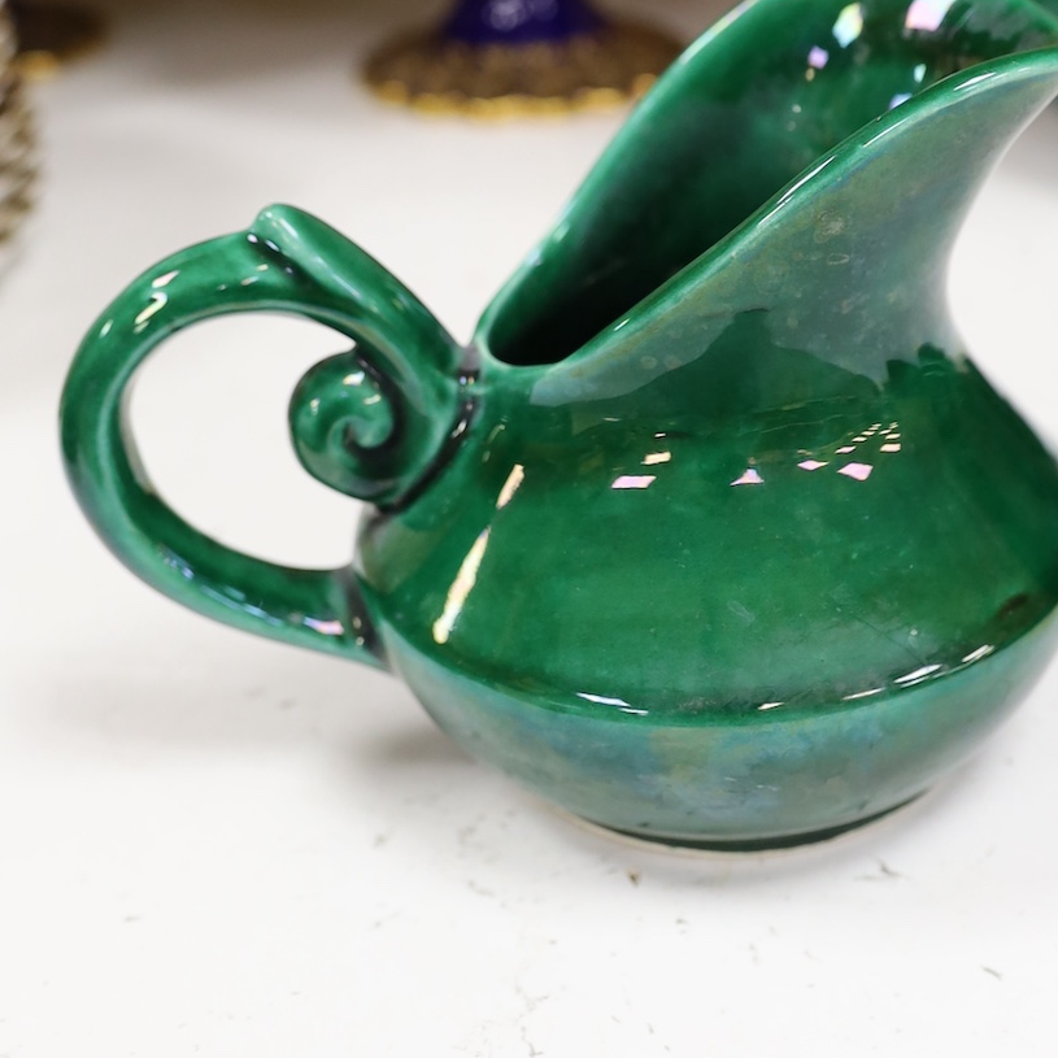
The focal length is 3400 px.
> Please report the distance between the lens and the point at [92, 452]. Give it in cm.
approximately 73.4 centimetres
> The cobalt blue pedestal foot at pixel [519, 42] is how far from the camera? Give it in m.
approximately 1.133 metres
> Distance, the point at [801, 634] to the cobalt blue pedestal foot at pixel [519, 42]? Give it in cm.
approximately 45.6 centimetres
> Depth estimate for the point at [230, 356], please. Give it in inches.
approximately 37.0 inches
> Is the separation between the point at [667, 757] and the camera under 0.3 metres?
no
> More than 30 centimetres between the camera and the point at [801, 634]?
yes
